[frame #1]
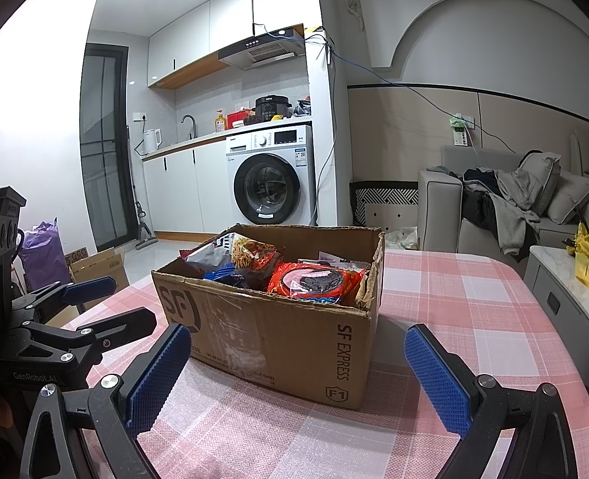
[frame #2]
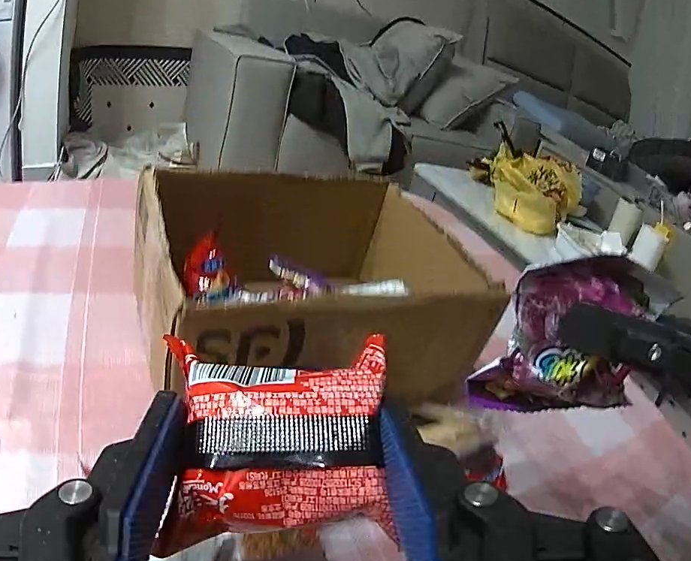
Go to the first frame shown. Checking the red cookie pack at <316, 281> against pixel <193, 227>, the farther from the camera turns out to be pixel <193, 227>.
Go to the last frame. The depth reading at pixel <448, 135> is 2.44 m.
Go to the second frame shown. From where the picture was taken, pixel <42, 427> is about 0.24 m away.
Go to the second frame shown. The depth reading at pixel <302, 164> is 2.04 m.
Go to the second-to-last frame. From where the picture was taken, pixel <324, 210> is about 1.92 m away.
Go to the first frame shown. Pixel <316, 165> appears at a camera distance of 1.81 m.
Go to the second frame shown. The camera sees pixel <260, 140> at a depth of 1.93 m.
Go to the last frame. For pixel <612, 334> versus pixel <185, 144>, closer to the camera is pixel <612, 334>.
